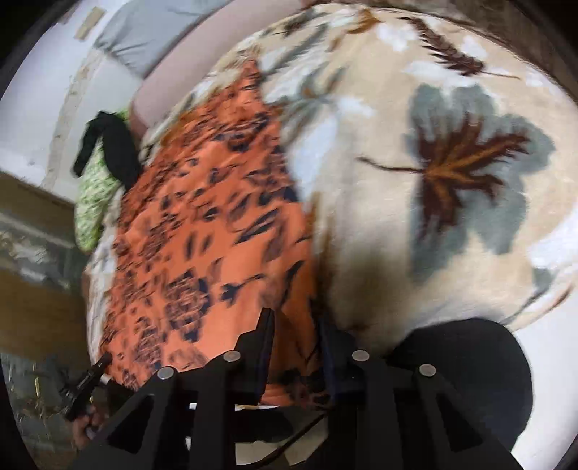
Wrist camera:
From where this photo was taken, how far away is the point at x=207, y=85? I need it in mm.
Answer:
Roughly 437 millimeters.
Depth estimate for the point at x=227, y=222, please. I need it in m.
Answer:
0.195 meters from the camera.
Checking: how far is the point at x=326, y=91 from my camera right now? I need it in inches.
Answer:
Its depth is about 7.6 inches.
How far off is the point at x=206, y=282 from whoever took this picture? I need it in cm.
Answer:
Close to 18.6 centimeters.
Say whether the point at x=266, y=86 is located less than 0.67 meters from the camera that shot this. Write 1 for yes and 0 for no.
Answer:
1
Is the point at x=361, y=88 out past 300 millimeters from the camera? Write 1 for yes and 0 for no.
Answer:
0
